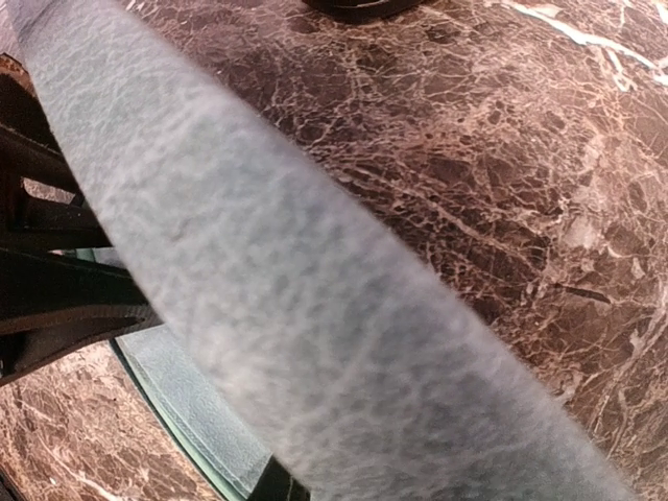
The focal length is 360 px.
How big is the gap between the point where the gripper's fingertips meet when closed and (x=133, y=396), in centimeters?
7.9

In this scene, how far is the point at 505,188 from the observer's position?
10.0 cm

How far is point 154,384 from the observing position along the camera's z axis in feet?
0.331

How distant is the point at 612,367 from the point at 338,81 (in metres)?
0.134

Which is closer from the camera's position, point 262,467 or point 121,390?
point 262,467

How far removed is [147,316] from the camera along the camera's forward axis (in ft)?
0.300

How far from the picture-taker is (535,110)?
101 millimetres

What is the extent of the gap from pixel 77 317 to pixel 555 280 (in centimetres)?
12.9

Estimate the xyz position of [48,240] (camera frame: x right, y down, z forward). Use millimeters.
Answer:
(-96, -4, 100)

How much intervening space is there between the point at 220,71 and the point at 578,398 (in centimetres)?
17.8

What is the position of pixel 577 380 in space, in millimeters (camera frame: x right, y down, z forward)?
(77, 39, 85)

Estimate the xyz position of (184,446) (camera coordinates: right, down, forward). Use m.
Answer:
(-0.043, 0.060, 0.094)

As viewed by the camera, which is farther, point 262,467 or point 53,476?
point 53,476

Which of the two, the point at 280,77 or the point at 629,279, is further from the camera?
the point at 280,77

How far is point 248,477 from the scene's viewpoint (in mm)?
92

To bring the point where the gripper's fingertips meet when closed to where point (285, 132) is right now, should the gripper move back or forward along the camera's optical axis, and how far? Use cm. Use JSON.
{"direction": "forward", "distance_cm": 2.7}

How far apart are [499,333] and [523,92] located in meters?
0.082

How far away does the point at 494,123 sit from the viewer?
0.104 meters

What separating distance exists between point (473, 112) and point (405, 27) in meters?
0.045

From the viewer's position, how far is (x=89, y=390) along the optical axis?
124mm

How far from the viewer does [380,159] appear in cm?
11.1

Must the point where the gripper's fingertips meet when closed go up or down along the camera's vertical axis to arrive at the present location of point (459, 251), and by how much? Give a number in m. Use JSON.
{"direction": "up", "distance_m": 0.052}

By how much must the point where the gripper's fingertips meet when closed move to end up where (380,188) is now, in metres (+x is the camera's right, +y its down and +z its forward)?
(0.017, -0.071, 0.016)

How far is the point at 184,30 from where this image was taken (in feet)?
0.478

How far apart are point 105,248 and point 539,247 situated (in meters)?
0.154
